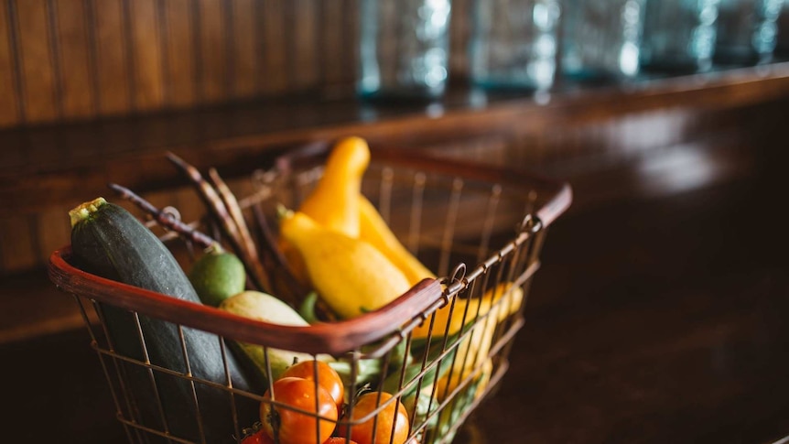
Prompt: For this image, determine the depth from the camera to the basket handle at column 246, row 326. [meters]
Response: 0.787 meters

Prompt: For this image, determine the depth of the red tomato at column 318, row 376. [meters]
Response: 0.889 meters

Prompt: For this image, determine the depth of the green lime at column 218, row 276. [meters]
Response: 1.005 meters

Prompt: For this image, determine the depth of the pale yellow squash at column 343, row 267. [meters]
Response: 1.104 meters

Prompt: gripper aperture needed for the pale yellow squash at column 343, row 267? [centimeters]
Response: 6.9 centimeters

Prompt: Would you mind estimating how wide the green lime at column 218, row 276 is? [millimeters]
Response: 47 millimeters

